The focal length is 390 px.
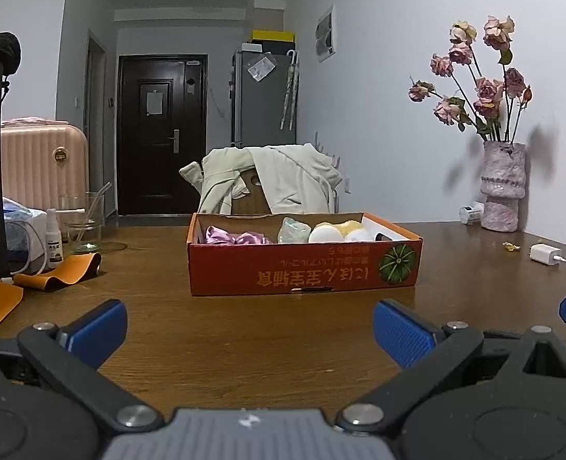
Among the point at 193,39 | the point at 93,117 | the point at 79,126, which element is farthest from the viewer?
the point at 193,39

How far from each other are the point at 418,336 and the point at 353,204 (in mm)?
2141

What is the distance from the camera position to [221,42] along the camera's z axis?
462.2 centimetres

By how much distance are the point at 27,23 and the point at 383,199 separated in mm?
2894

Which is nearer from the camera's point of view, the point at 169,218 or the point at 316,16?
the point at 316,16

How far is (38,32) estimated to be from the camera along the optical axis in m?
2.271

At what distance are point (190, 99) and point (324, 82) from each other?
105.08 inches

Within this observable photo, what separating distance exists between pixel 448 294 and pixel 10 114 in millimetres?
3115

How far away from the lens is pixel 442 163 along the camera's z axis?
4.436ft

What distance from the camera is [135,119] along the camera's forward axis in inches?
181.48

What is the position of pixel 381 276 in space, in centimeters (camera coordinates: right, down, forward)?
(14.0, 6.7, 53.6)

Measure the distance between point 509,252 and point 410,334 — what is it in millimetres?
758

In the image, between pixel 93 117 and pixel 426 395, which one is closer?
pixel 426 395

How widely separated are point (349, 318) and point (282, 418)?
40.0cm

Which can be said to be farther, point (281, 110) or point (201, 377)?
point (281, 110)

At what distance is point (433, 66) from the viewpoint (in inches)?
38.66

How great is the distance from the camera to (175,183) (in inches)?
191.46

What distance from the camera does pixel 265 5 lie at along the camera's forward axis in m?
3.611

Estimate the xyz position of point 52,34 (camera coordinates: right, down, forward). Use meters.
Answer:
(-1.752, -1.495, 2.310)

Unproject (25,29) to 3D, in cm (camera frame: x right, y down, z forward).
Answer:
(-199.0, -154.9, 222.9)

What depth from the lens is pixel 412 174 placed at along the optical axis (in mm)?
1570

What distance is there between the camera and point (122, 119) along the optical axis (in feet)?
14.987

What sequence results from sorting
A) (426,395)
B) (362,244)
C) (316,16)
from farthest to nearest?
(316,16) → (362,244) → (426,395)
